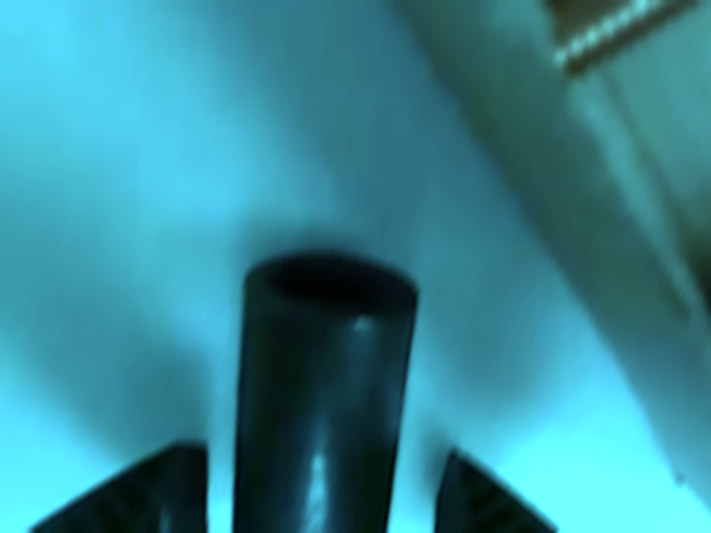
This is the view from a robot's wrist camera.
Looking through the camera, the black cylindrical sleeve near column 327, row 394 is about 3.9 in away.
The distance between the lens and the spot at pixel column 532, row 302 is 4.5 in.
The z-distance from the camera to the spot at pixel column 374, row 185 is 4.3 in.
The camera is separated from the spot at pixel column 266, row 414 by 4.1 in.
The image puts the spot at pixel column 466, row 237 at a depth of 4.4 in.
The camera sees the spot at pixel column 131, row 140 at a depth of 4.1 in.
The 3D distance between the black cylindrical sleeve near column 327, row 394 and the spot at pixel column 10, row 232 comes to 1.5 in.
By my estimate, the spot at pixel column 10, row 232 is 4.2 in from the camera.
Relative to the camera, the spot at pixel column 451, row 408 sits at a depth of 4.6 in.
